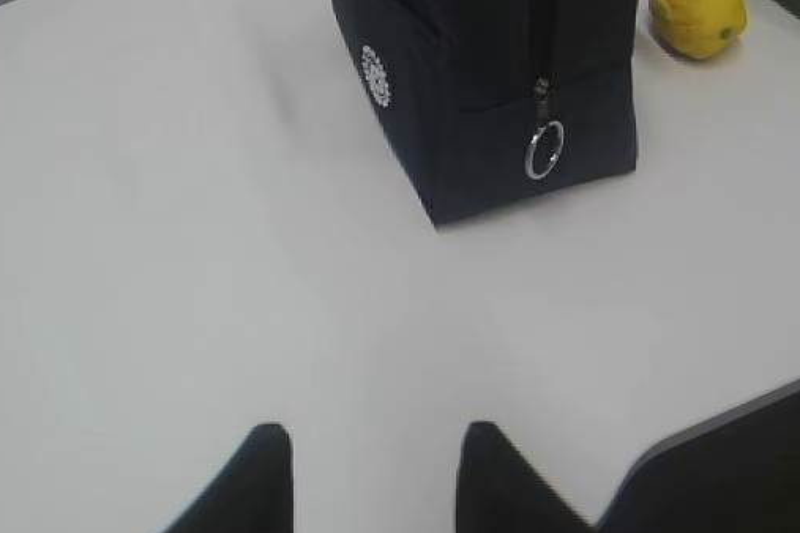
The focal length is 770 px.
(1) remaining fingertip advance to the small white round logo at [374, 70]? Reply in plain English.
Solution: Along the tool axis, the small white round logo at [374, 70] sits beyond the tool tip by 0.249 meters.
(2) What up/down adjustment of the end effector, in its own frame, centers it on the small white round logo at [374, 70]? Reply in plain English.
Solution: The TCP, moving up or down in the gripper's frame to center on the small white round logo at [374, 70], needs to go 0.034 meters up.
